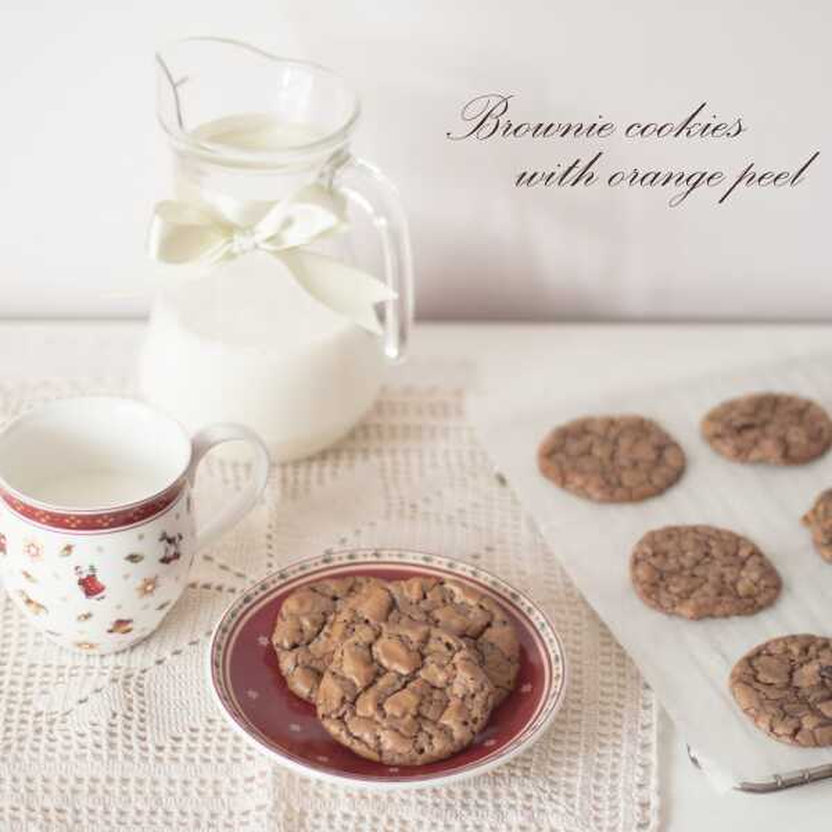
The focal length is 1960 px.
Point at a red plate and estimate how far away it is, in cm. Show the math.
Pixel: (300, 721)
Edges: (208, 669), (563, 682)
Apparent size = √((563 - 208)² + (682 - 669)²) = 355 px
Physical size ≈ 15.8 cm
Distance from the camera = focal length · physical size / apparent size = 1960 · 15.8 / 355 = 87.2 cm
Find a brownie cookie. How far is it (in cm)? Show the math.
Pixel: (401, 685)
Edges: (337, 617), (468, 745)
Apparent size = √((468 - 337)² + (745 - 617)²) = 183 px
Physical size ≈ 7.9 cm
Distance from the camera = focal length · physical size / apparent size = 1960 · 7.9 / 183 = 84.6 cm
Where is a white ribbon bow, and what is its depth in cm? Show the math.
Pixel: (275, 240)
Edges: (153, 215), (394, 293)
Apparent size = √((394 - 153)² + (293 - 215)²) = 253 px
Physical size ≈ 12.4 cm
Distance from the camera = focal length · physical size / apparent size = 1960 · 12.4 / 253 = 96.1 cm
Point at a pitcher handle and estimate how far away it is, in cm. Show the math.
Pixel: (391, 244)
Edges: (362, 160), (402, 359)
Apparent size = √((402 - 362)² + (359 - 160)²) = 203 px
Physical size ≈ 10.6 cm
Distance from the camera = focal length · physical size / apparent size = 1960 · 10.6 / 203 = 102.3 cm
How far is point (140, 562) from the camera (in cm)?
87.4
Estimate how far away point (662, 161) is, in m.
1.086
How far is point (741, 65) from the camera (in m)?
1.049
